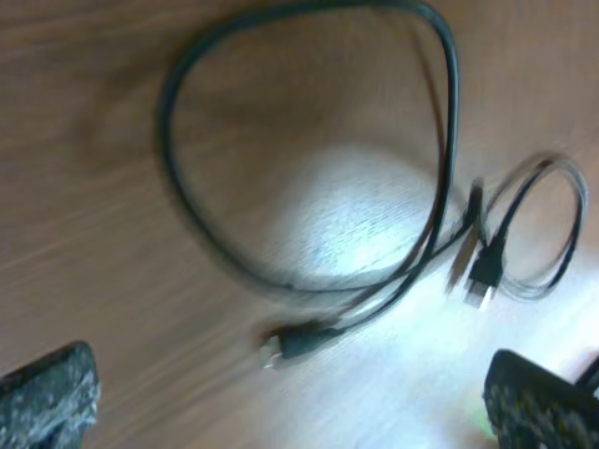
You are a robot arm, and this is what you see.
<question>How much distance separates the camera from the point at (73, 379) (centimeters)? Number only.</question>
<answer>8.4</answer>
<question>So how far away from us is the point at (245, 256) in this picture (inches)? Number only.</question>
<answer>7.5</answer>
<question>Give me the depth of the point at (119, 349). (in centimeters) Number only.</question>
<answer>16.7</answer>
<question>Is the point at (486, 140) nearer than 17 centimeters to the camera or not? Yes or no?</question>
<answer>no</answer>
